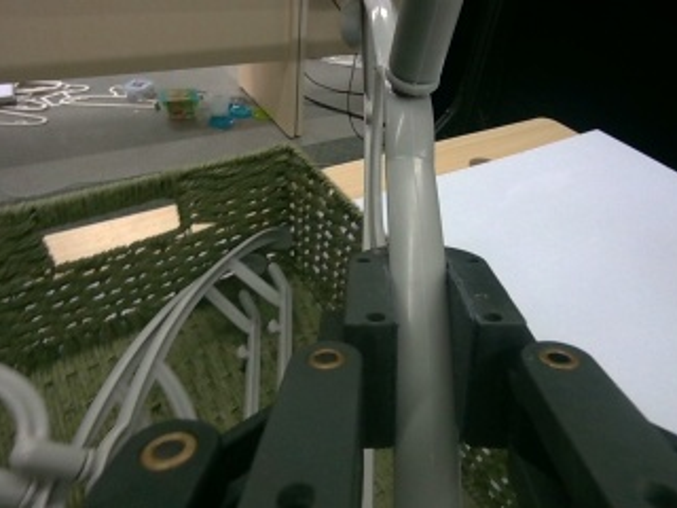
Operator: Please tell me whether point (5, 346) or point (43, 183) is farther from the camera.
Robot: Point (43, 183)
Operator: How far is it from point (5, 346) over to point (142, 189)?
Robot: 13.6 cm
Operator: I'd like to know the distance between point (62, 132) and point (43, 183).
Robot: 34.7 cm
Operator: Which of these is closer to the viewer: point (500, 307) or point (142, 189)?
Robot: Point (500, 307)
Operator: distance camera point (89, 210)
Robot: 29.2 cm
